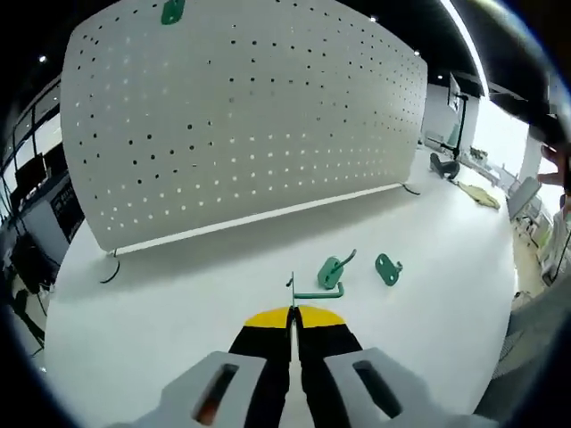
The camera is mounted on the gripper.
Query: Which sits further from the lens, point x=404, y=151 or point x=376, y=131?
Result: point x=404, y=151
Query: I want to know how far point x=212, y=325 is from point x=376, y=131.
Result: 0.398m
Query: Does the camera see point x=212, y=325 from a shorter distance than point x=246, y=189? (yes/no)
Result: yes
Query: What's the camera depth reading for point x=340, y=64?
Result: 0.205m
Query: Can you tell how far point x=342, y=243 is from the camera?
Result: 0.260m
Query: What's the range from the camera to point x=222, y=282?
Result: 0.196m
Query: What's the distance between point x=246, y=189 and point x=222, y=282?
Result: 0.131m
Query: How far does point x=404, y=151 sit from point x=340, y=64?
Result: 0.287m
